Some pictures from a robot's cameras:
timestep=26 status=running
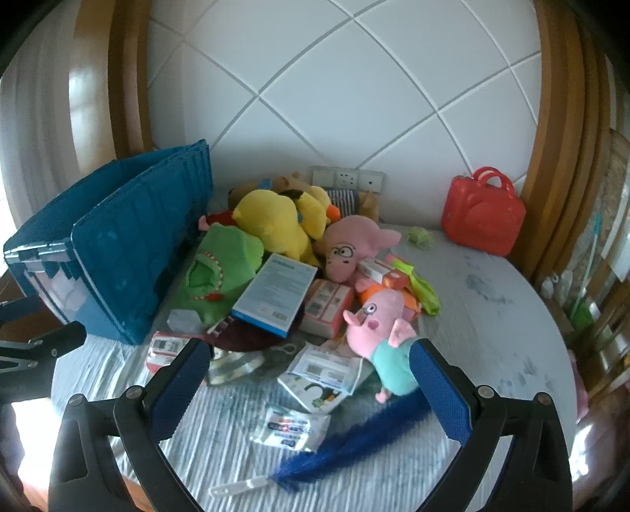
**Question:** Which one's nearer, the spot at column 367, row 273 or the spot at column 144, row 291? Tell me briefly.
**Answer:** The spot at column 144, row 291 is closest.

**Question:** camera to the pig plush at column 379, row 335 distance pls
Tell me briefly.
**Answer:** Somewhere near 37.4 cm.

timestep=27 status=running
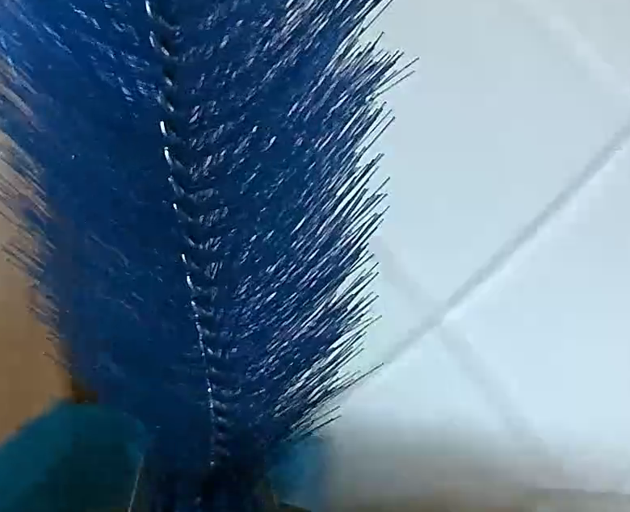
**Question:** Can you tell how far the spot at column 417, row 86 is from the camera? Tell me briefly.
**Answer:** I'd estimate 66.1 cm.

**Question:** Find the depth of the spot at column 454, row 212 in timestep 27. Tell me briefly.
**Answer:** I'd estimate 66.8 cm.

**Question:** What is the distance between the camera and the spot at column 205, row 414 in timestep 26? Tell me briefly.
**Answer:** I'd estimate 32.1 cm.

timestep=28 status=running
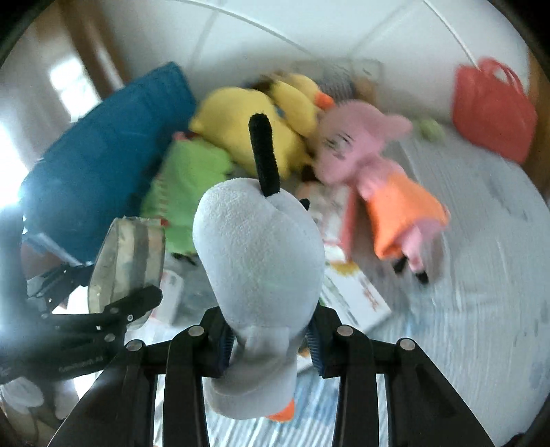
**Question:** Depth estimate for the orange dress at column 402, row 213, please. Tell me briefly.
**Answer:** Depth: 23.1 cm.

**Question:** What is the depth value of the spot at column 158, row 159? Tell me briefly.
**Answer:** The camera is 45.8 cm from the spot at column 158, row 159.

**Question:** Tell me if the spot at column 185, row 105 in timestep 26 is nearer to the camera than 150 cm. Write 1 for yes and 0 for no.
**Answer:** 1

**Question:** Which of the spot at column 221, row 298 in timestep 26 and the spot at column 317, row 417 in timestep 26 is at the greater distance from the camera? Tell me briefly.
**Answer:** The spot at column 221, row 298 in timestep 26 is further away.

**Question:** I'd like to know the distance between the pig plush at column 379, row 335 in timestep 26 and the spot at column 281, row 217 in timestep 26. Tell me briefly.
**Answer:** approx 27.6 cm

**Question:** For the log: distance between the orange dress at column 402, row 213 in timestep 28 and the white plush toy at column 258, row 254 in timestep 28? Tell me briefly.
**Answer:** They're about 23.2 cm apart.

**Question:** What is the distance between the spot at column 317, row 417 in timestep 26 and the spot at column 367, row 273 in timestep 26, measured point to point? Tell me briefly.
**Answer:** roughly 29.8 cm

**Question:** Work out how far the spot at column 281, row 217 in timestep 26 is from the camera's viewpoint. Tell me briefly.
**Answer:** Roughly 45.2 cm from the viewpoint.

